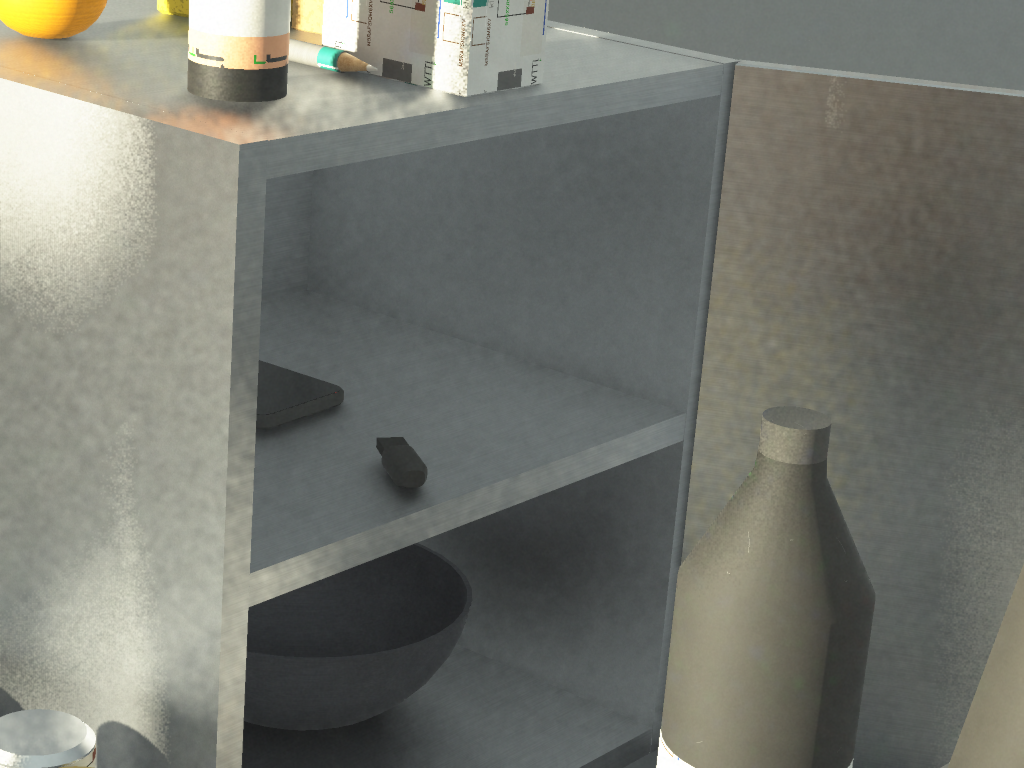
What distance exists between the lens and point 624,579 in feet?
4.303

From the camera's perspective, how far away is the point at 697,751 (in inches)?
38.74

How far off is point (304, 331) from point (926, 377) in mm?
374

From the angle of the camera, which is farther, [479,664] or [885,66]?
[885,66]

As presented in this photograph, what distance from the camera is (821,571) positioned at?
3.142ft

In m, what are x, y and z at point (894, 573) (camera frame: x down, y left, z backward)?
(0.108, -0.218, -1.270)

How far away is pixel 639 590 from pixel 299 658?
214 mm

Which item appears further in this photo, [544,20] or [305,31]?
[305,31]

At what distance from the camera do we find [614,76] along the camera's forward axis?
1.137 meters

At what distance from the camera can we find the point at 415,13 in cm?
106.5

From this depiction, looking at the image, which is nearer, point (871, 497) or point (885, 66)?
point (871, 497)

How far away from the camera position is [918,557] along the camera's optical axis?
1264 millimetres

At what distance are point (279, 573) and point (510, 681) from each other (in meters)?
0.376

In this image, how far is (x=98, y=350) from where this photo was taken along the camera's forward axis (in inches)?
39.79

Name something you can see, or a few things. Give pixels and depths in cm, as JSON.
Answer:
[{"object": "plug", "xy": [401, 462], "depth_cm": 111.2}]

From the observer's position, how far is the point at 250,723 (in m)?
1.288

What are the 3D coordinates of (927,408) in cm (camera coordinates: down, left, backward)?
(1.4, -23.0, -123.7)

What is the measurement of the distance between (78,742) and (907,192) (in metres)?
0.525
